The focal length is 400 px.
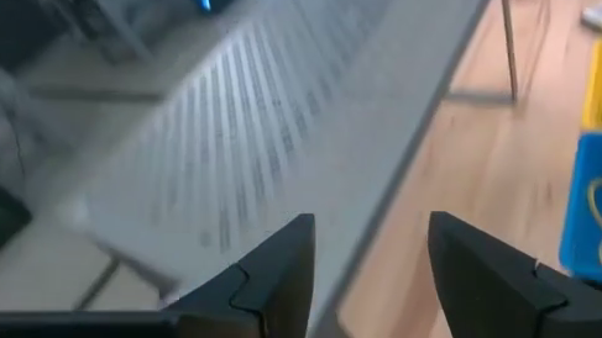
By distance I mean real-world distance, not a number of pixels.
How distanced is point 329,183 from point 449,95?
11.37 inches

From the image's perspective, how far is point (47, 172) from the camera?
7.899ft

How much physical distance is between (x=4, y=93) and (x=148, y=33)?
113.7 centimetres

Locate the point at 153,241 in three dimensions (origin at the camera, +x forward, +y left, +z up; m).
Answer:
(0.233, 0.082, -0.040)

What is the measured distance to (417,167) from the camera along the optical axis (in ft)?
1.277

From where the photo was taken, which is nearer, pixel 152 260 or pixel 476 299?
pixel 476 299

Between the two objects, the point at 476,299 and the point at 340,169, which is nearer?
the point at 476,299

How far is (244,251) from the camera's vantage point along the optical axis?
0.651ft

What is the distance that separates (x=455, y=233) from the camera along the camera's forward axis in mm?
87

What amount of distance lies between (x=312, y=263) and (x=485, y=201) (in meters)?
0.284

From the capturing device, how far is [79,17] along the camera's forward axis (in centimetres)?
284.7

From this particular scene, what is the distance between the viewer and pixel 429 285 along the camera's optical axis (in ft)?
1.003

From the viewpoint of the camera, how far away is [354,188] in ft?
0.641

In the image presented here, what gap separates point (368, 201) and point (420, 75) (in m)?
0.093

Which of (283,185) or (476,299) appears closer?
(476,299)

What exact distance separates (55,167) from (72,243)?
797 millimetres

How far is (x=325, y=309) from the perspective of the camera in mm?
164

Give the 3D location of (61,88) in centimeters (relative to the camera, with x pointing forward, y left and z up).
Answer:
(314.5, 178.3, 60.8)

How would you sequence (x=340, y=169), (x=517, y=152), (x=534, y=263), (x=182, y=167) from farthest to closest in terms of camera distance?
(x=517, y=152) > (x=182, y=167) > (x=340, y=169) > (x=534, y=263)

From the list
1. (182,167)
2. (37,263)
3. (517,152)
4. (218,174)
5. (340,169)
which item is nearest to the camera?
(340,169)

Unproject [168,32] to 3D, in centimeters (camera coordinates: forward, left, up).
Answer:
(334.0, 106.7, 111.3)

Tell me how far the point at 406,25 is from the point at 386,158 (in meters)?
0.127

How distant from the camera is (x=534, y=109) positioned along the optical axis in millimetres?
371
